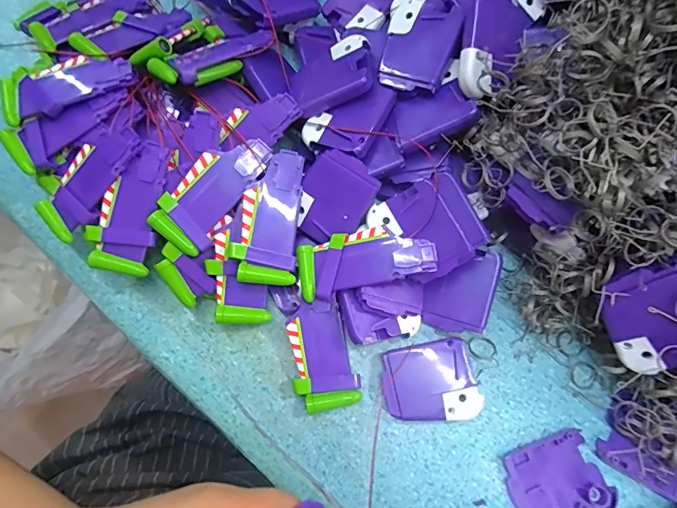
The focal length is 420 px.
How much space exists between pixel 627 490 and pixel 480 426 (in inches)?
3.93

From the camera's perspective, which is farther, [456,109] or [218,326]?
[218,326]

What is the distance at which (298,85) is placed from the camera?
0.320m

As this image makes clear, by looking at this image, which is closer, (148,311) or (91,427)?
(148,311)

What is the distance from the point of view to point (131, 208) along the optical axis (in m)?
0.283

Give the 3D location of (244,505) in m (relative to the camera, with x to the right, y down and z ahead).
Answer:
(-0.047, 0.125, 0.210)

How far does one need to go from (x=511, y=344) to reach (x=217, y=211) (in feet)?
0.736

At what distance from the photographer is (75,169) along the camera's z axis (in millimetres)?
291

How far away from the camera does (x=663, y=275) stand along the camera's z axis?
0.765 feet

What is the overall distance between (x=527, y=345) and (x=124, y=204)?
0.963ft

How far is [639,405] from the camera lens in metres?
0.266

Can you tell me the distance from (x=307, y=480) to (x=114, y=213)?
21.9cm

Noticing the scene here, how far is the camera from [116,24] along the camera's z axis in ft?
1.090

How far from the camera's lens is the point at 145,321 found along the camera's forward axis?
0.306 meters

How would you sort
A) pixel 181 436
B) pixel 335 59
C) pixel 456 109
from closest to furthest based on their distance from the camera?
pixel 456 109
pixel 335 59
pixel 181 436

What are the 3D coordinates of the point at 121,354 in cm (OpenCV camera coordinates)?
(-36.7, 17.0, 71.5)

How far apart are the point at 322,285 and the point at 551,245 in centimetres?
14.8

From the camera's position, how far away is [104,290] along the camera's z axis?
1.019 feet

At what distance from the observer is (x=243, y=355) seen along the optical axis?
0.300 metres

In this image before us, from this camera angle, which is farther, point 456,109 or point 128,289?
point 128,289

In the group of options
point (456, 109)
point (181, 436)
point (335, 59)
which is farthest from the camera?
point (181, 436)

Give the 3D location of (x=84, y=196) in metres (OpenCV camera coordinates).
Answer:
(-0.171, -0.039, 0.285)

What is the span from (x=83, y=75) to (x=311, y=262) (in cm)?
21.1
